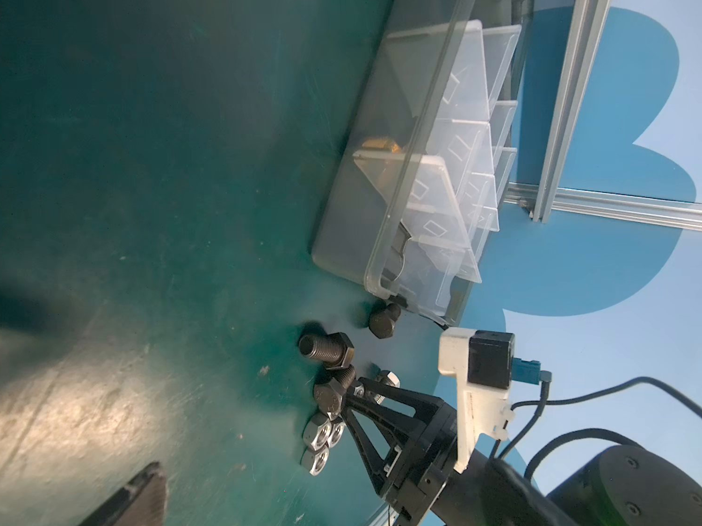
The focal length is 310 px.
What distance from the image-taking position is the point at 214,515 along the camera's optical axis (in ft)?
0.576

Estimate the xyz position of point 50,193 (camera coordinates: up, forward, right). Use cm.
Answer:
(1.8, 7.9, -8.1)

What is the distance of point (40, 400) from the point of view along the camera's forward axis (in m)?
0.088

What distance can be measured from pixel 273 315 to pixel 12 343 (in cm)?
10.6

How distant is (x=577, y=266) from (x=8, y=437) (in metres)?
0.814

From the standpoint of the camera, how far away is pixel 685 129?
47.9 cm

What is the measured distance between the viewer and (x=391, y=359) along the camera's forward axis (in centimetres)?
37.1

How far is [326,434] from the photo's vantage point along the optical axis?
0.817ft

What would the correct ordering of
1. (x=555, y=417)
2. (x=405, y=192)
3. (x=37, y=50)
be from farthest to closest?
(x=555, y=417) → (x=405, y=192) → (x=37, y=50)

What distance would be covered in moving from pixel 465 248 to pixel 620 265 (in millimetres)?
571

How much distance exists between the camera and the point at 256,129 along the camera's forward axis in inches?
5.11

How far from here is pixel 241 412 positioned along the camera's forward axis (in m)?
0.170

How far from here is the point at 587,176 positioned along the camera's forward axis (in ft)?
2.024

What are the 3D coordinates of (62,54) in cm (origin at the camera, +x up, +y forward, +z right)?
(4.9, 7.5, -7.2)

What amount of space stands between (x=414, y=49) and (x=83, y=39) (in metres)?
0.142

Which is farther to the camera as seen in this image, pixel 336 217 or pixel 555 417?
pixel 555 417

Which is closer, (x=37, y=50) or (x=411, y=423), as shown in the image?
(x=37, y=50)

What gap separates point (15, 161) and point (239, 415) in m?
0.144

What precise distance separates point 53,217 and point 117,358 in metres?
0.050

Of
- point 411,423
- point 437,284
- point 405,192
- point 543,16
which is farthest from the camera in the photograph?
point 543,16

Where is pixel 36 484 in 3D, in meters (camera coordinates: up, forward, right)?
(-0.068, 0.092, -0.104)

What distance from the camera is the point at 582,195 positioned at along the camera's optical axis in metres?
0.654

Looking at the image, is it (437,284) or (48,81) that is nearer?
(48,81)
